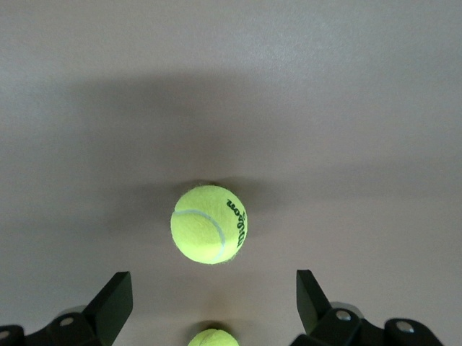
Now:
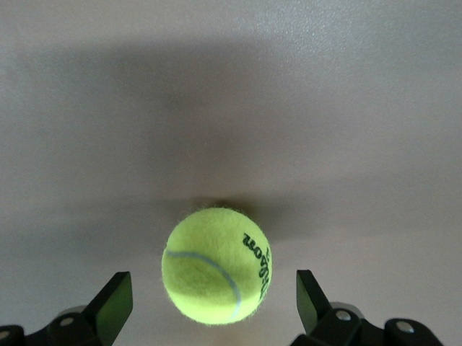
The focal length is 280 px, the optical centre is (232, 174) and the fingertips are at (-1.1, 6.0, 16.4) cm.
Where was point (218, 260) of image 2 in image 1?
[210, 214]
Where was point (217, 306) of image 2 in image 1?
[209, 244]
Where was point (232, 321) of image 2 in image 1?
[218, 261]
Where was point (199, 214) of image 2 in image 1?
[197, 188]
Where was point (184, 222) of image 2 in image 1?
[186, 193]
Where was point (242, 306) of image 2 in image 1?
[225, 246]
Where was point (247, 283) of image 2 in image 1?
[229, 230]
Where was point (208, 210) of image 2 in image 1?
[203, 186]
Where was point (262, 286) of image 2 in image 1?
[239, 235]
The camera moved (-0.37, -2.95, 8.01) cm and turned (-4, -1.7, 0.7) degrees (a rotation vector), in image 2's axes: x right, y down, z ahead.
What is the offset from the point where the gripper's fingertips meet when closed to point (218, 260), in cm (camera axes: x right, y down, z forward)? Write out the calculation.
Match in image 1: (210, 214)
Lens distortion: small
Corrected for the turn = (210, 214) rotated by (4, 1.7, -0.7) degrees = (219, 194)
Disparity in y = 194 - 260 = -66 px
Pixels from centre = 194 - 174 = 20 px
Depth = (focal length * move down - pixels from centre * move ahead) / disparity = (280 * (-2.95) - 20 * 8.01) / (-66) = (-826 - 160.2) / (-66) = -986.2 / (-66) = 14.9 cm
Right of the camera = (x - centre x) * depth / focal length = (218 - 232) * 14.9 / 280 = -0.7 cm
Down from the camera = (y - centre y) * depth / focal length = (260 - 174) * 14.9 / 280 = 4.6 cm
From the fingertips = (right, down, depth) - fingertips = (-0.7, 4.6, 14.9) - (-1.1, 6.0, 16.4) = (0.4, -1.4, -1.5) cm
Between the fingers? maybe
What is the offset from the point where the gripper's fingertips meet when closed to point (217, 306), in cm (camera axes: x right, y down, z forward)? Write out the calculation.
Match in image 1: (209, 244)
Lens distortion: small
Corrected for the turn = (209, 244) rotated by (4, 1.7, -0.7) degrees = (218, 224)
Disparity in y = 224 - 306 = -82 px
Pixels from centre = 224 - 174 = 50 px
Depth = (focal length * move down - pixels from centre * move ahead) / disparity = (280 * (-2.95) - 50 * 8.01) / (-82) = (-826 - 400.5) / (-82) = -1226.5 / (-82) = 15.0 cm
Right of the camera = (x - centre x) * depth / focal length = (217 - 232) * 15.0 / 280 = -0.8 cm
Down from the camera = (y - centre y) * depth / focal length = (306 - 174) * 15.0 / 280 = 7.1 cm
From the fingertips = (right, down, depth) - fingertips = (-0.8, 7.1, 15.0) - (-1.1, 6.0, 16.4) = (0.3, 1.1, -1.4) cm
Between the fingers? maybe
